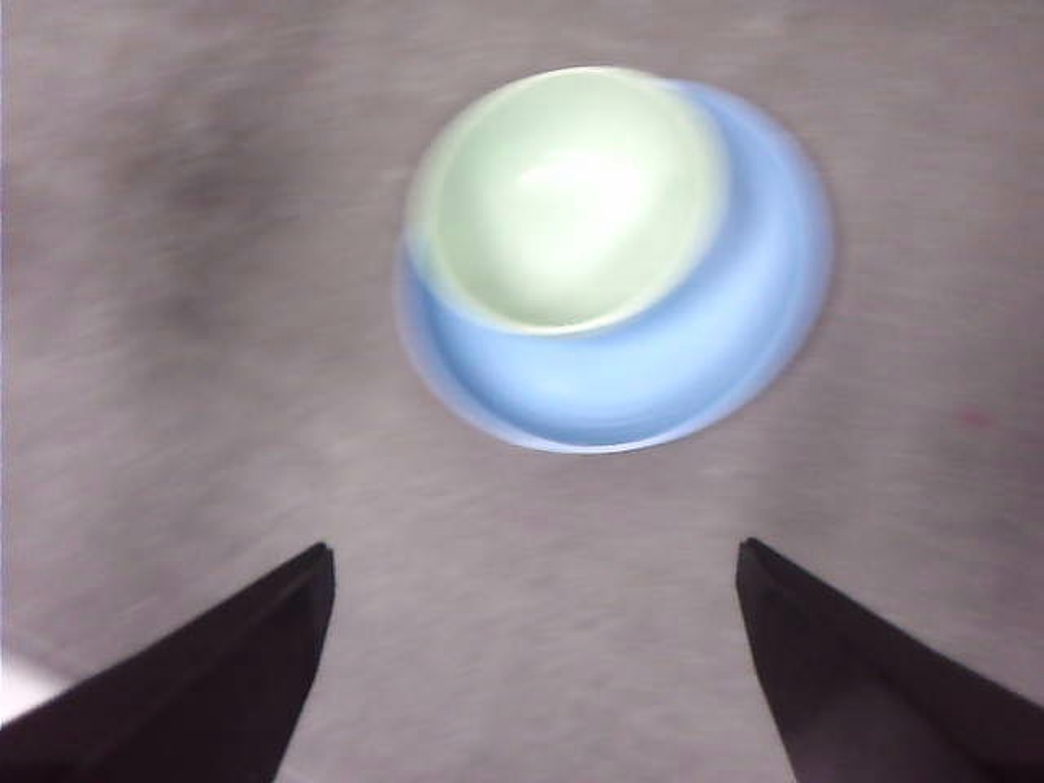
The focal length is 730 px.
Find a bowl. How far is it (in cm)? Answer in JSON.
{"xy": [565, 196], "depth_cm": 40.3}
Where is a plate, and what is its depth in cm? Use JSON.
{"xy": [684, 367], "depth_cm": 35.9}
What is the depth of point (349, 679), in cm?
34.1
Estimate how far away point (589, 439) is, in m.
0.347
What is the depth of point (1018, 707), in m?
0.074
